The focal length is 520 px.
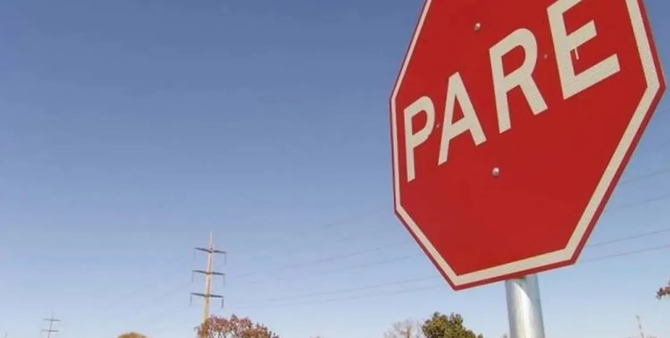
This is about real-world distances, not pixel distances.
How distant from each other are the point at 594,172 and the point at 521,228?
0.25m

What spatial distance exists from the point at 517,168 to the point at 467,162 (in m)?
0.21

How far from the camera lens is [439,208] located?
1.63 m

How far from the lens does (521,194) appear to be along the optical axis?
1.33 metres

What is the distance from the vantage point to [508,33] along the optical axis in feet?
4.99

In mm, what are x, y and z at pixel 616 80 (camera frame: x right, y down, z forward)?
(625, -197, 1146)

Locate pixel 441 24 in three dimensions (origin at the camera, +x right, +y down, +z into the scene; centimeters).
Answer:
(38, -51, 184)

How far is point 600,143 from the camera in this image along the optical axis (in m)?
1.15

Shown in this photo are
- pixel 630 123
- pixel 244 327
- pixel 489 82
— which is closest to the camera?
pixel 630 123

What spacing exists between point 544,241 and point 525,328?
0.71 ft

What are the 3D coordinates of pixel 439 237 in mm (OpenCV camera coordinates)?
(321, 210, 1585)

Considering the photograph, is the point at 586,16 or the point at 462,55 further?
the point at 462,55

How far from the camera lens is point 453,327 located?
128 ft

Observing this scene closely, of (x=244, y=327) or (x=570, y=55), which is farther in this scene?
(x=244, y=327)

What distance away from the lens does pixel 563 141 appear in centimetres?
125

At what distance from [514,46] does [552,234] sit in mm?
573

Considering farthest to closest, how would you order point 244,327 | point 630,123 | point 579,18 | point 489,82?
point 244,327
point 489,82
point 579,18
point 630,123

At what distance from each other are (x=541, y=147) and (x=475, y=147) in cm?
26

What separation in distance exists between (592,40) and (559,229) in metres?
0.46

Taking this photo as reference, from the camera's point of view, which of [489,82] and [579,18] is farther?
[489,82]

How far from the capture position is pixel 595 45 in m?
1.22

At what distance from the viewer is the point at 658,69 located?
41.3 inches

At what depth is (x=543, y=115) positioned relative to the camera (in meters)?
1.32
